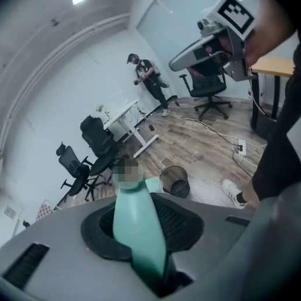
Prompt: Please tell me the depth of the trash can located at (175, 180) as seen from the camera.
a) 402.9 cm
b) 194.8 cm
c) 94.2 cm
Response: c) 94.2 cm

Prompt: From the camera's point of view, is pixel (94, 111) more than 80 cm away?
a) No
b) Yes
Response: b) Yes

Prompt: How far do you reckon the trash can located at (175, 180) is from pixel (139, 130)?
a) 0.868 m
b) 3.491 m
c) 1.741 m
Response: c) 1.741 m

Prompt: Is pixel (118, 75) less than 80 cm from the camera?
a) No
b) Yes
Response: a) No

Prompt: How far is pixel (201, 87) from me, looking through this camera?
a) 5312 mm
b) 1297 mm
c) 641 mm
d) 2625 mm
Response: b) 1297 mm

